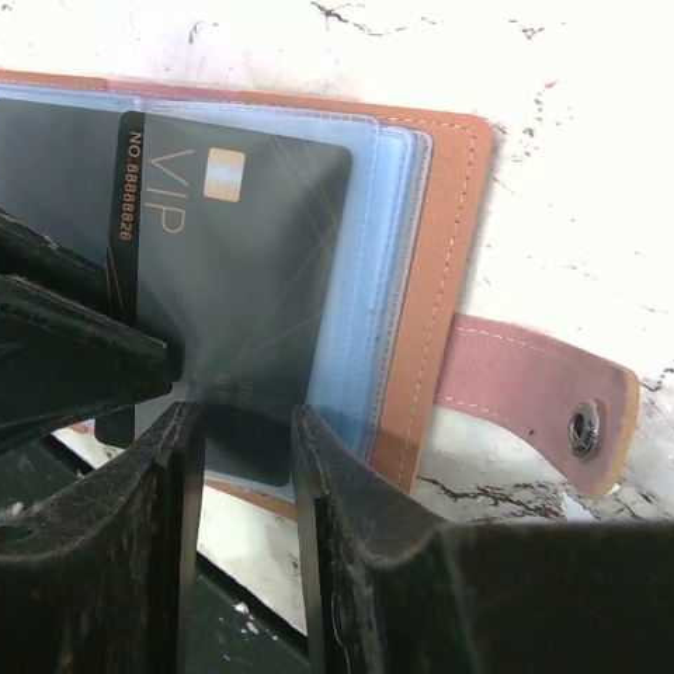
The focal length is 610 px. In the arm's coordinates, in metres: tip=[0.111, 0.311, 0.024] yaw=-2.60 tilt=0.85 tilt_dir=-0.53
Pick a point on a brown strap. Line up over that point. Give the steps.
Brown strap: pixel (518, 379)
Where the gripper would land: (251, 415)
Error right in the picture: about 0.061 m
Error up in the picture: about 0.014 m
Picture right, in the arm's axes = (cos(yaw), sin(yaw)) = (cos(-2.60), sin(-2.60)) = (-0.857, -0.516)
Picture up, in the arm's axes = (-sin(yaw), cos(yaw)) = (0.516, -0.857)
Move = error right * picture right + error up * picture up = 0.061 * (-0.857, -0.516) + 0.014 * (0.516, -0.857) = (-0.045, -0.043) m
Target = tip + move = (0.111, 0.311) + (-0.045, -0.043) = (0.066, 0.268) m
Distance to move = sqrt((-0.045)^2 + (-0.043)^2) = 0.062 m
Lined up before moving (within 0.02 m)? 0.062 >= 0.02, so no
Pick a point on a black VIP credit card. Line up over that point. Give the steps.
Black VIP credit card: pixel (221, 259)
Where the gripper would land: (251, 415)
Error right in the picture: about -0.004 m
Error up in the picture: about 0.038 m
Picture right, in the arm's axes = (cos(yaw), sin(yaw)) = (cos(-2.60), sin(-2.60)) = (-0.857, -0.516)
Picture up, in the arm's axes = (-sin(yaw), cos(yaw)) = (0.516, -0.857)
Move = error right * picture right + error up * picture up = -0.004 * (-0.857, -0.516) + 0.038 * (0.516, -0.857) = (0.023, -0.031) m
Target = tip + move = (0.111, 0.311) + (0.023, -0.031) = (0.134, 0.280) m
Distance to move = sqrt(0.023^2 + (-0.031)^2) = 0.039 m
Lined up before moving (within 0.02 m)? 0.039 >= 0.02, so no
